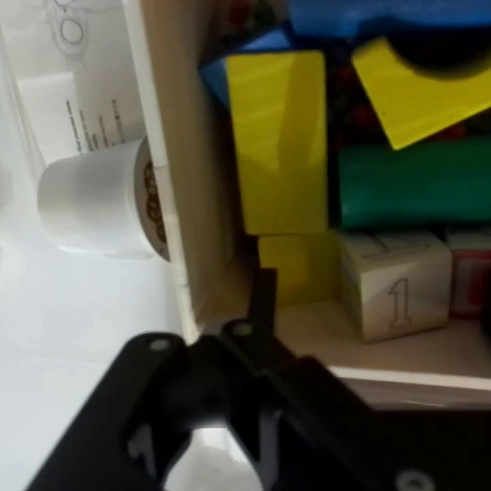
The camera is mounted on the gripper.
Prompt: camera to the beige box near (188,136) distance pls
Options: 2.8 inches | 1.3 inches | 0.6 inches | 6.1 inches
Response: 6.1 inches

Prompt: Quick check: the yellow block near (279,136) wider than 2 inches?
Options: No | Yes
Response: No

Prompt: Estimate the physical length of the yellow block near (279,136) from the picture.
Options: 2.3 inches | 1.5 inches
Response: 2.3 inches

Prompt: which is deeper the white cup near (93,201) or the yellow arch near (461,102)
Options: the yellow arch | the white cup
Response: the white cup

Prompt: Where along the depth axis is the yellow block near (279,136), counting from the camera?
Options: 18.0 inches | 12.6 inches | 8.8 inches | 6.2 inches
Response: 6.2 inches

